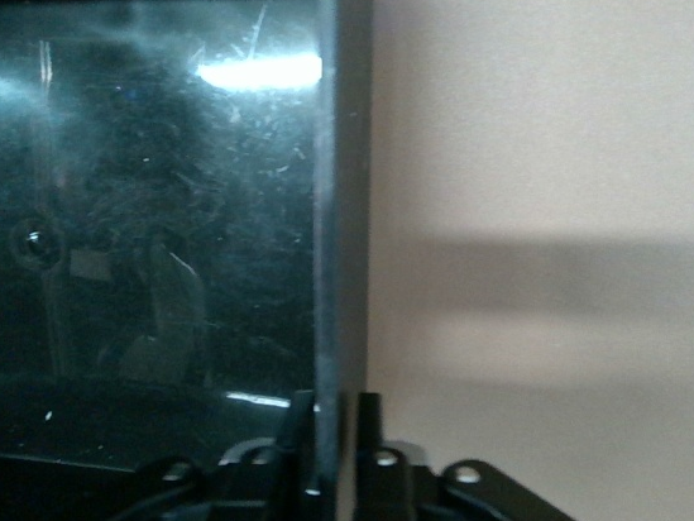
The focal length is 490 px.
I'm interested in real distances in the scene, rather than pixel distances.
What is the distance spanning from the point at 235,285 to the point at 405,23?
5.02 inches

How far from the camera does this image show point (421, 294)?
20.1 centimetres

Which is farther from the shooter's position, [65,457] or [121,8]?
[65,457]

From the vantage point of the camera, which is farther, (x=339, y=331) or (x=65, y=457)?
(x=65, y=457)

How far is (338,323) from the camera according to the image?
119 millimetres

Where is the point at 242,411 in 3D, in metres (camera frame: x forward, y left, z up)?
(0.224, 0.047, -0.068)

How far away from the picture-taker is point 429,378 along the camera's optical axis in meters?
0.21

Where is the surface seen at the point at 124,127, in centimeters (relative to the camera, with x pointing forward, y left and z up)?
(21.1, 9.5, 5.7)

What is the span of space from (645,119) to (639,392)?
107 mm

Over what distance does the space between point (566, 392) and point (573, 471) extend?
0.115 feet

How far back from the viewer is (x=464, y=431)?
208 millimetres

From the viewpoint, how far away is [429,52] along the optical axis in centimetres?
18.4

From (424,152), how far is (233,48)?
88 mm

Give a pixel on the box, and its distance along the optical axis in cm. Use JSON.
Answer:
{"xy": [338, 194], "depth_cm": 11.3}

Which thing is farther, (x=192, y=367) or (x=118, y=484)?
(x=192, y=367)

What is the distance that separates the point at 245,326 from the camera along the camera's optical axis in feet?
0.71

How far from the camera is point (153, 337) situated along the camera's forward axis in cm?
22.7

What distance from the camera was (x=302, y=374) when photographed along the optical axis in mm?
215
